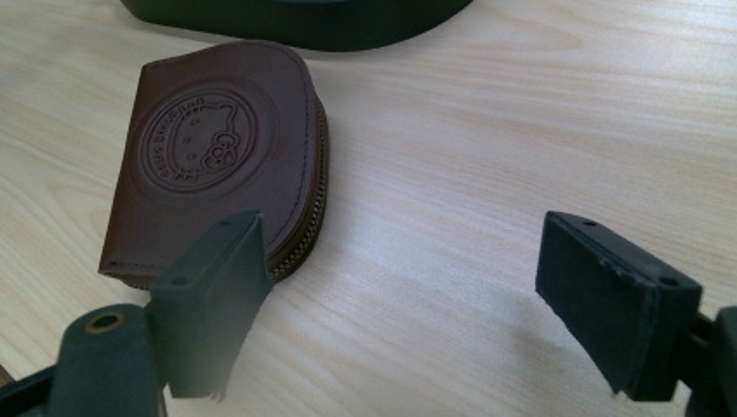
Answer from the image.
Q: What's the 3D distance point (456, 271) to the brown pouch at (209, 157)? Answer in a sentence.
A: A straight line from point (456, 271) to the brown pouch at (209, 157) would be 0.104 m long.
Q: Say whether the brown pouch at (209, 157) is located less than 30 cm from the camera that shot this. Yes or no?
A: yes
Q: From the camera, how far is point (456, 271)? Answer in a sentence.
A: Point (456, 271) appears at a camera distance of 0.137 m.
